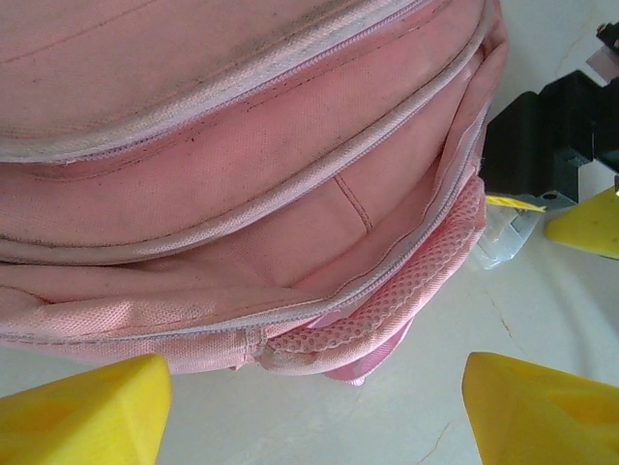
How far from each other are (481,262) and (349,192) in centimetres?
15.9

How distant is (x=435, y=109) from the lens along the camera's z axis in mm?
165

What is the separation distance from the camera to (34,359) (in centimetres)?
15.9

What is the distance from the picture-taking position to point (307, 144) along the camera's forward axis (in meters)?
0.135

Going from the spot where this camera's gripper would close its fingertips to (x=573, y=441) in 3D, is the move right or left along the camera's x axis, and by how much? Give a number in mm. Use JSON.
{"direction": "right", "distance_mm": 38}

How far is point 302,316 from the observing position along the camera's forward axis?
0.130 metres

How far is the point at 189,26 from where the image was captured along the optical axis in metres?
0.127

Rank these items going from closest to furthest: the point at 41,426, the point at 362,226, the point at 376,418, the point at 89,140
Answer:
the point at 41,426 < the point at 89,140 < the point at 362,226 < the point at 376,418

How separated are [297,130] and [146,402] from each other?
95mm

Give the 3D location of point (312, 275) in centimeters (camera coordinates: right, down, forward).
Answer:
(0.1, 1.7, 14.2)

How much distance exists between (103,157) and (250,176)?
0.044 metres

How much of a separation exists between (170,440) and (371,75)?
0.181 meters

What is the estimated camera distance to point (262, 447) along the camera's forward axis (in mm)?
189

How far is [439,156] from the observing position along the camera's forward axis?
0.563ft

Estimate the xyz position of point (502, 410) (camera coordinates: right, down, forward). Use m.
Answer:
(0.039, 0.036, 0.076)

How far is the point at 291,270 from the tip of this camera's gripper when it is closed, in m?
0.050

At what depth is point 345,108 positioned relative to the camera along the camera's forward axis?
0.141 meters

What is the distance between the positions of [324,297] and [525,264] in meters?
0.211

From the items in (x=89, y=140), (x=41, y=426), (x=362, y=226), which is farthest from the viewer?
(x=362, y=226)

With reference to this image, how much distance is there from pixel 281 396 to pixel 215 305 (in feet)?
0.325

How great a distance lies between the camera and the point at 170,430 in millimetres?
174

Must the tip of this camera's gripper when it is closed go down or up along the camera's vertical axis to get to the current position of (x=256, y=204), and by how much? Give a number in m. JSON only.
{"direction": "up", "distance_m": 0.043}

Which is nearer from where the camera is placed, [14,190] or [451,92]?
[14,190]

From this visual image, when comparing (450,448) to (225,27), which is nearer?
(225,27)

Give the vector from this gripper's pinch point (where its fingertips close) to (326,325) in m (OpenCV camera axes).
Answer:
(0.005, 0.004, 0.061)

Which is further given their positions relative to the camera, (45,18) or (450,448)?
(450,448)

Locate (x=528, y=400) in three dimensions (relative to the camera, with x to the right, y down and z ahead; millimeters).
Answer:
(39, 30, 67)
